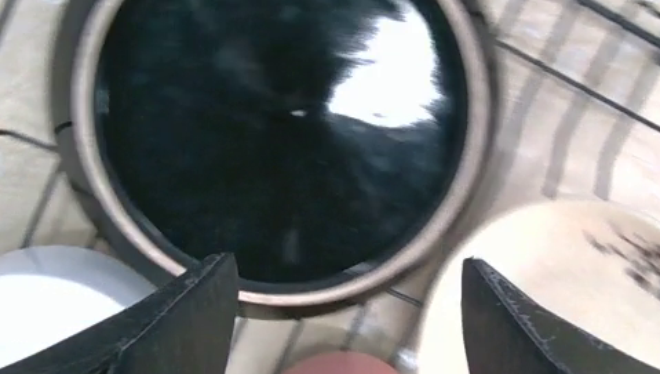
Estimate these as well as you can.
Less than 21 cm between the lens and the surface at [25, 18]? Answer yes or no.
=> No.
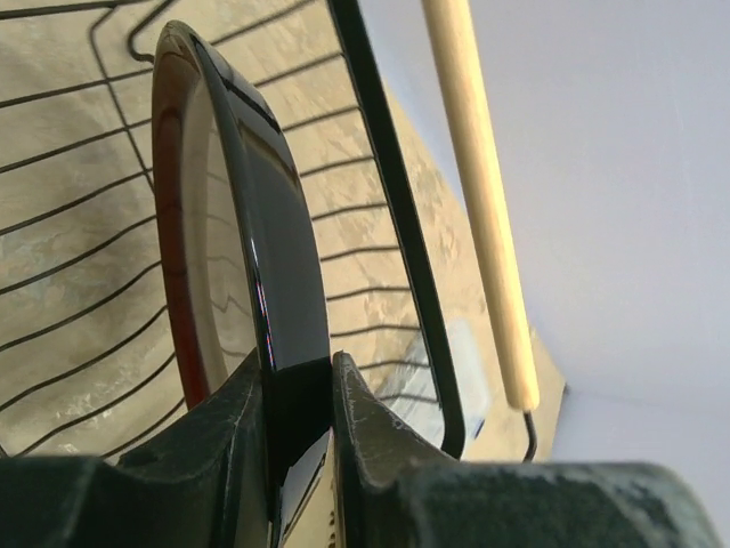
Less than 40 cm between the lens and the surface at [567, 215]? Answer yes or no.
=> No.
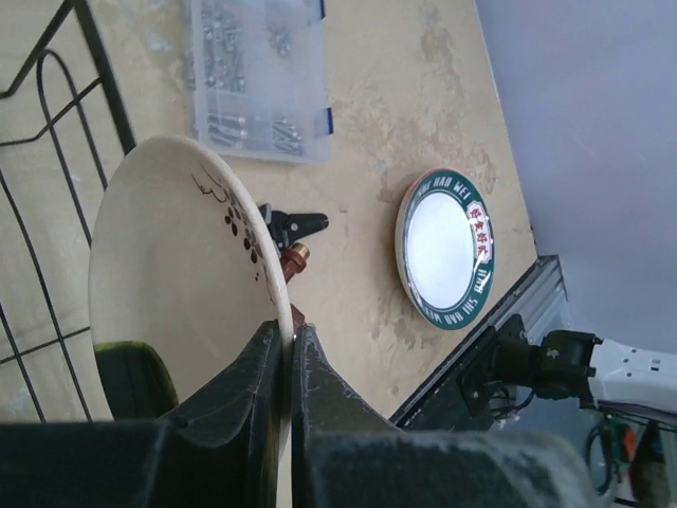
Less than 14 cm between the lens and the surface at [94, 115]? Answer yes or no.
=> No.
